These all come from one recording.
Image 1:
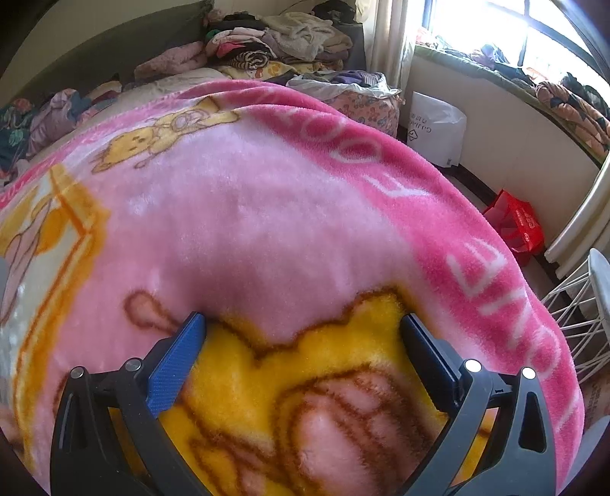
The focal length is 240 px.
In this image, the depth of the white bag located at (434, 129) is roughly 933 mm.
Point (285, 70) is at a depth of 1039 mm.
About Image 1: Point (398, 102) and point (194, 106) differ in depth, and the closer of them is point (194, 106).
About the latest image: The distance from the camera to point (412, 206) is 127 mm.
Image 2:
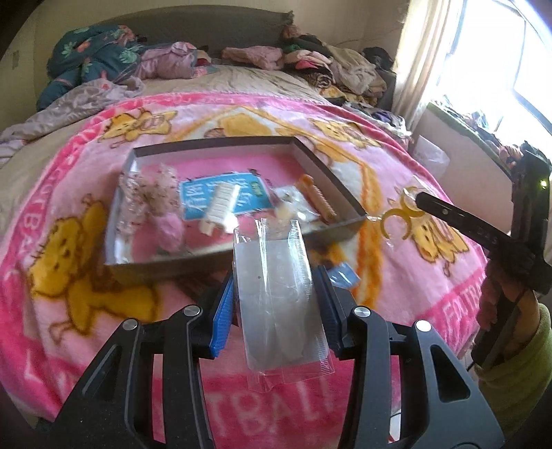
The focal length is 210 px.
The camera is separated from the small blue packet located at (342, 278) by 217 mm.
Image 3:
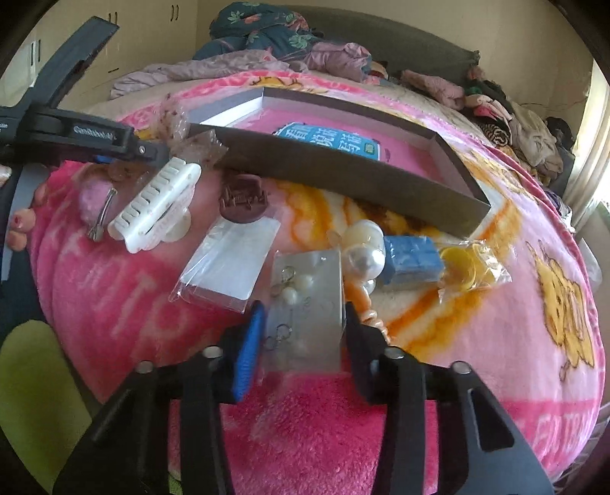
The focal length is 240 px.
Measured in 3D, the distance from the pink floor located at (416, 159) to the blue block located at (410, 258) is 214 mm.
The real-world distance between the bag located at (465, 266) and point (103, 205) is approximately 289 mm.
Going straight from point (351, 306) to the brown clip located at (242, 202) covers 83 mm.
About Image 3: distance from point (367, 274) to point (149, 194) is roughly 144 mm
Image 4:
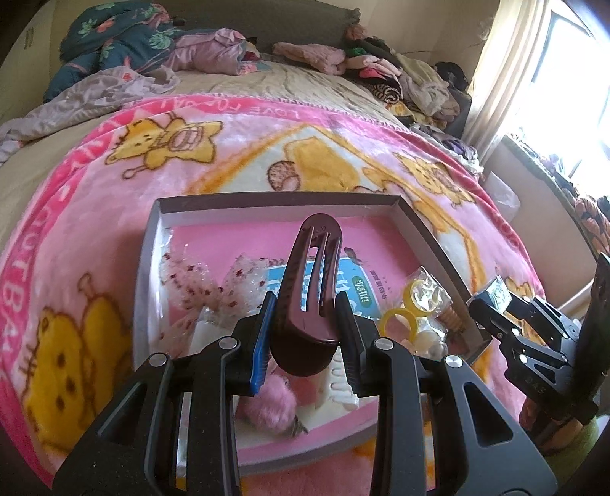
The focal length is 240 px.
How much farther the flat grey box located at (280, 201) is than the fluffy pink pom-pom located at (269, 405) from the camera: 134 mm.
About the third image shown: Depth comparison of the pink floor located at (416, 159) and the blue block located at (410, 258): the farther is the pink floor.
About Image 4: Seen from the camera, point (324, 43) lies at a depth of 1304 mm.
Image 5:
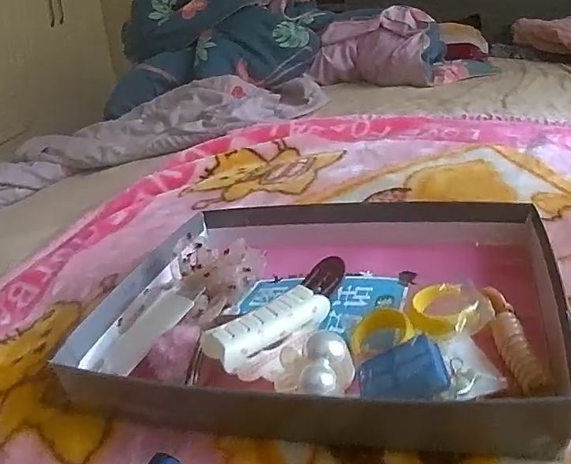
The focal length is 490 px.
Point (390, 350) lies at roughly 235 mm from the camera.
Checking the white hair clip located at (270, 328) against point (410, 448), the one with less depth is point (410, 448).
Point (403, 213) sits 400 mm from the camera.
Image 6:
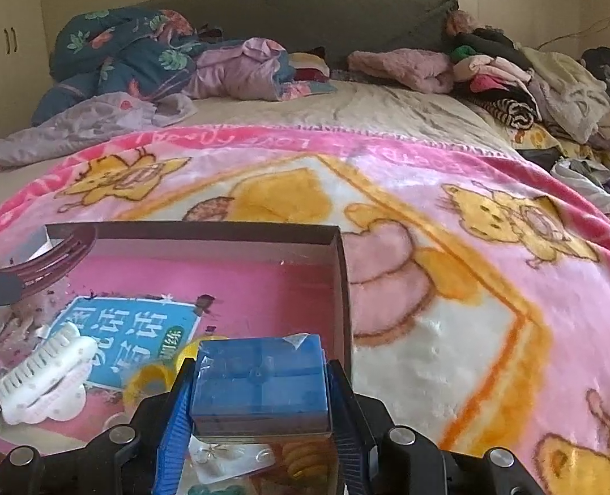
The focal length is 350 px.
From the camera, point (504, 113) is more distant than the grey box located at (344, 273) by 967 mm.
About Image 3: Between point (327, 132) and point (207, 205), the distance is 189 mm.
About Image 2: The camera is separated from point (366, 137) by 595 mm.
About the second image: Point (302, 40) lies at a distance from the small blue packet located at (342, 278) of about 1933 mm.
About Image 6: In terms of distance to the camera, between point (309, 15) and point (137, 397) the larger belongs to point (309, 15).
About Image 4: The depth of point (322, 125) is 503 mm.
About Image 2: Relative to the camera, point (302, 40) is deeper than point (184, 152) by 994 mm.
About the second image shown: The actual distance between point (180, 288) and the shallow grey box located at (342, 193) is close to 247 mm.
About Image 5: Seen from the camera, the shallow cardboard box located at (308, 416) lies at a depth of 218 mm.
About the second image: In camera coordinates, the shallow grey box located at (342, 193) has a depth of 301 mm.
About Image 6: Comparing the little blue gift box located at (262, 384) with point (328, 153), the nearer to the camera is the little blue gift box located at (262, 384).
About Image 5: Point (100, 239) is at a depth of 564 mm.
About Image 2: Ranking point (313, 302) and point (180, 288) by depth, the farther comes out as point (180, 288).
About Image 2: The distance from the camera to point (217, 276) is 209 mm.
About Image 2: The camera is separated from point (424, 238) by 321 mm.
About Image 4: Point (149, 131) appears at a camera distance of 331 mm.
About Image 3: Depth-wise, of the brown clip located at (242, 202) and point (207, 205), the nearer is the brown clip located at (242, 202).
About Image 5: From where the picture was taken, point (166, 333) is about 291 mm away.
